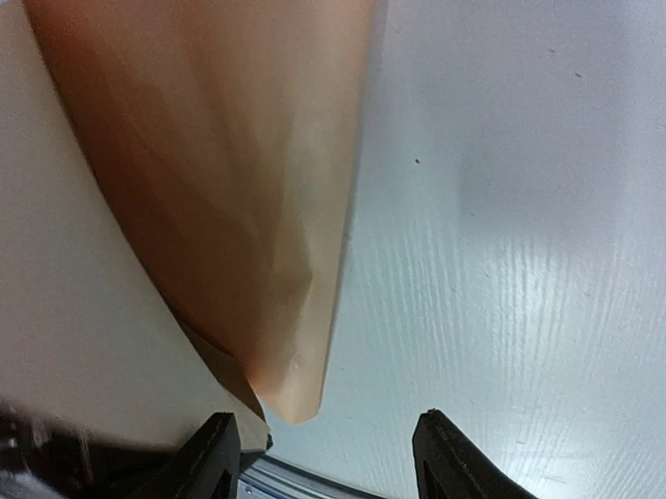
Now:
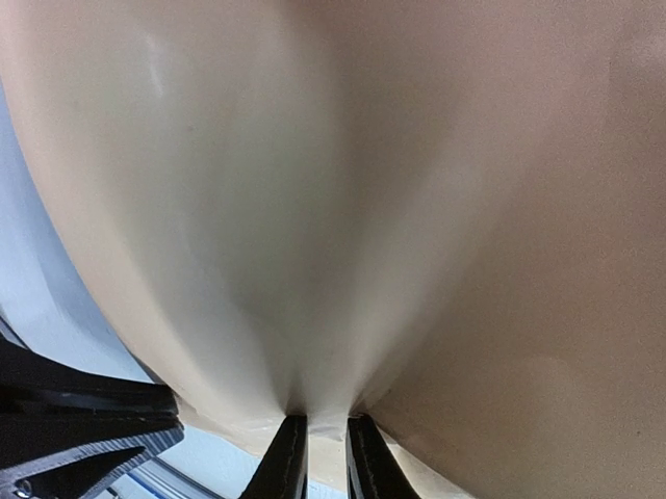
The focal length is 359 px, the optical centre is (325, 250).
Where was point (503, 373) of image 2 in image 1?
[293, 319]
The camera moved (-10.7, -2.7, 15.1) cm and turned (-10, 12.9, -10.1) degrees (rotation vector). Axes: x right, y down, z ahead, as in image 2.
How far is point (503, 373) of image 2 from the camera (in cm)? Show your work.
Same point in image 1: (293, 319)
Lens distortion: too large to triangulate
Depth ≈ 6.1 cm
